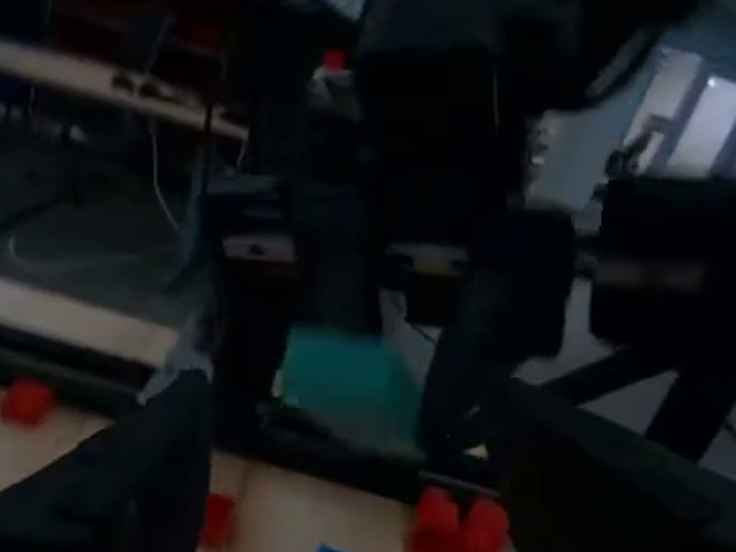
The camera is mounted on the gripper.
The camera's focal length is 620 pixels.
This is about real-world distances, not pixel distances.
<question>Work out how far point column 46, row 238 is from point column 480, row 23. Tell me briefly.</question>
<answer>Just about 2.74 metres.</answer>
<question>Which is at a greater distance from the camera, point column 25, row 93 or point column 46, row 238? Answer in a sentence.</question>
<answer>Point column 25, row 93 is the farther one.</answer>
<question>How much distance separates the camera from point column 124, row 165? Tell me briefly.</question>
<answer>Roughly 3.54 metres from the viewpoint.</answer>
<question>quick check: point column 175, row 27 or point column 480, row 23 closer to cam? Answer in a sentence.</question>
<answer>Point column 480, row 23 sits closer.</answer>
